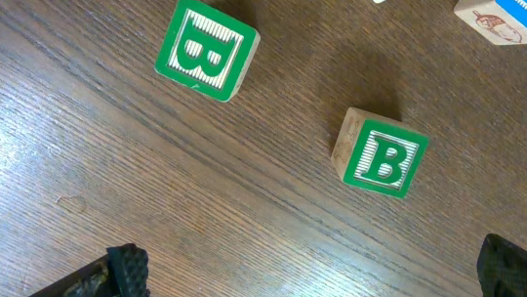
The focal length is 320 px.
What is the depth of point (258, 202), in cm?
16.9
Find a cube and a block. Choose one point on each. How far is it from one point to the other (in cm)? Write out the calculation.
Cube: at (515, 5), depth ≈ 12.1 cm
Block: at (210, 44), depth ≈ 11.7 cm
Gap in the image plane ≈ 11.8 cm
Depth gap = 12.1 - 11.7 = 0.4 cm
Straight-line distance = √(gap in the image plane² + depth gap²) = √(11.8² + 0.4²) = 11.8 cm
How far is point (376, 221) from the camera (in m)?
0.177
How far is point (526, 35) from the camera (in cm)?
12.9
